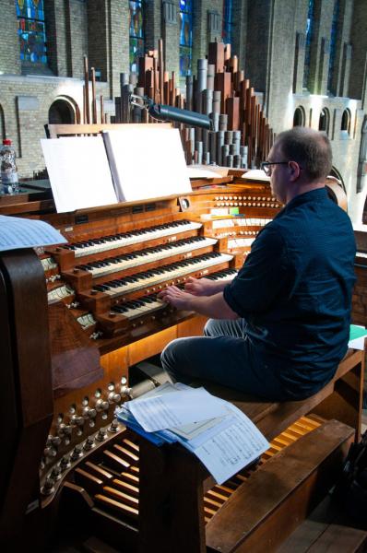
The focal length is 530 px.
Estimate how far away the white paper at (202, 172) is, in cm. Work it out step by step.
Edge pixels: (188, 175), (222, 175)
True size ≈ 23.8 cm
Size in the image = 222 - 188 = 34 px
Distance = focal length · true size / size in the image = 530 · 23.8 / 34 = 371.0 cm
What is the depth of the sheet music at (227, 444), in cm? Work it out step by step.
Edge pixels: (202, 464), (253, 423)
True size ≈ 19.7 cm
Size in the image = √((253 - 202)² + (464 - 423)²) = 65 px
Distance = focal length · true size / size in the image = 530 · 19.7 / 65 = 160.6 cm
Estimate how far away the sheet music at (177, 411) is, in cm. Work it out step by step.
Edge pixels: (135, 420), (222, 400)
True size ≈ 29.4 cm
Size in the image = √((222 - 135)² + (420 - 400)²) = 89 px
Distance = focal length · true size / size in the image = 530 · 29.4 / 89 = 175.1 cm
